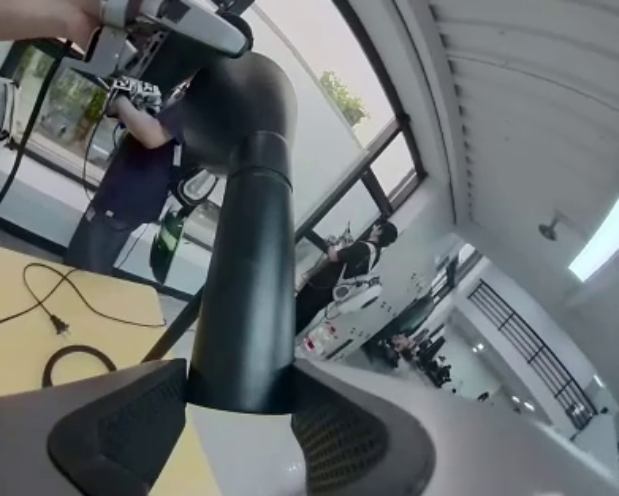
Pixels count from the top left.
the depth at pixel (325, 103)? 1.75 m.
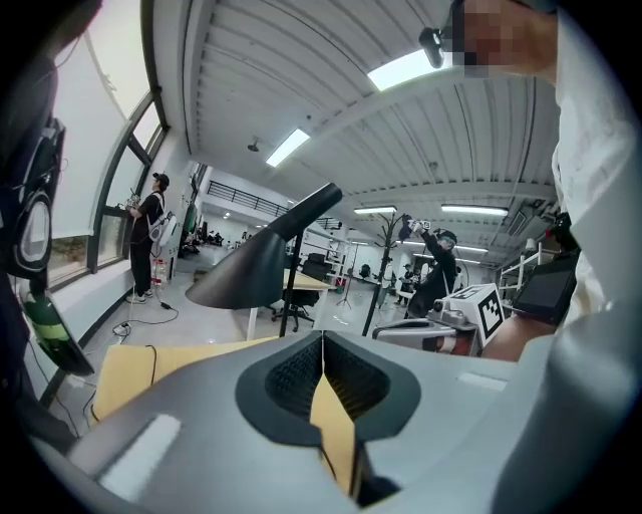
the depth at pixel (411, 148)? 1.67 m.
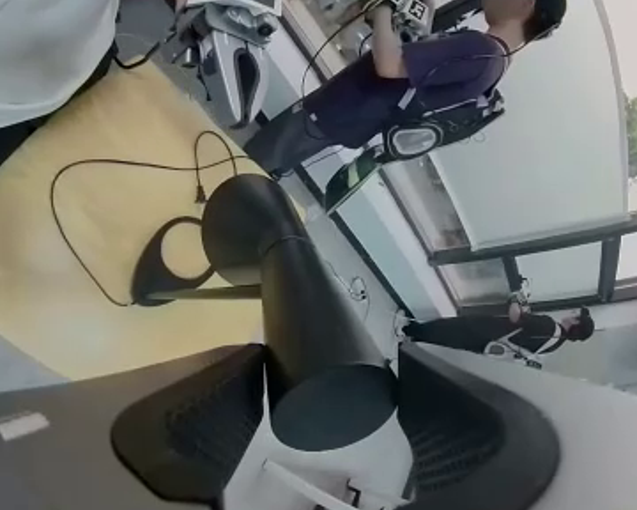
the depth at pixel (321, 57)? 1.38 m.
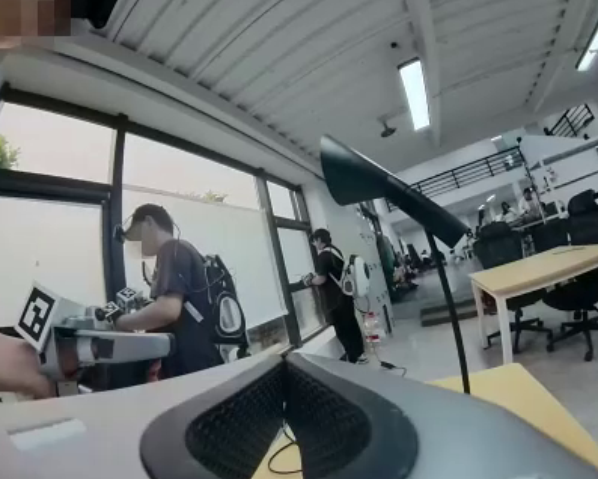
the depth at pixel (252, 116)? 2.23 m.
